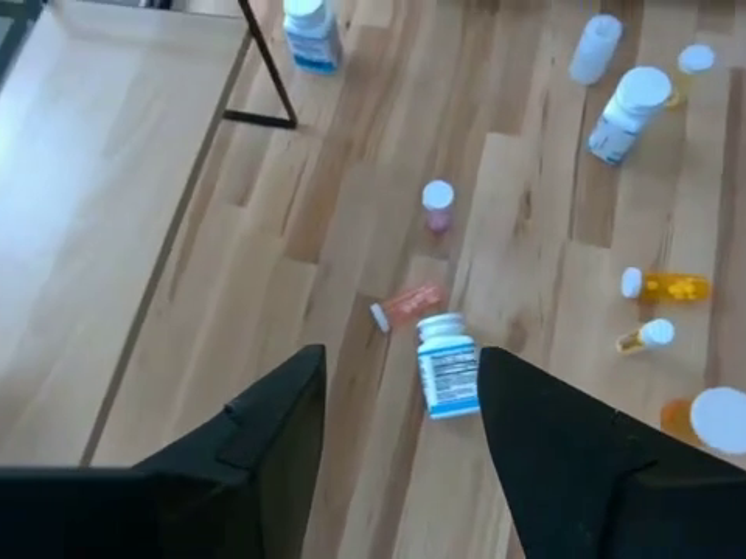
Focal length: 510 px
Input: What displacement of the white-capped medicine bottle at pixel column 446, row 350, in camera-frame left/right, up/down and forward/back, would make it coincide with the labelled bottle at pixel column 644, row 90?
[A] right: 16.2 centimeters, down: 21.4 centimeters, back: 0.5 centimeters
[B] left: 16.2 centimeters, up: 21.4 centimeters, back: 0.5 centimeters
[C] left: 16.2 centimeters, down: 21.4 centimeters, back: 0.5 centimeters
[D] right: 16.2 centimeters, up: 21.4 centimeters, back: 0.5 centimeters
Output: D
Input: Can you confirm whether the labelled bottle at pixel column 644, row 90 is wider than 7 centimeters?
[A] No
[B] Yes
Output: A
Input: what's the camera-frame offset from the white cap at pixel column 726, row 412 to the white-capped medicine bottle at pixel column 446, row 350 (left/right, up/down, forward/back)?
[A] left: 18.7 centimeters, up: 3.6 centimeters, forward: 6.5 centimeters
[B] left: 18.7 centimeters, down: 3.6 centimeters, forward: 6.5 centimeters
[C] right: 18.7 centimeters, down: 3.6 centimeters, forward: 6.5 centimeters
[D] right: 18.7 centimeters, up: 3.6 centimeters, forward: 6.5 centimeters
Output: A
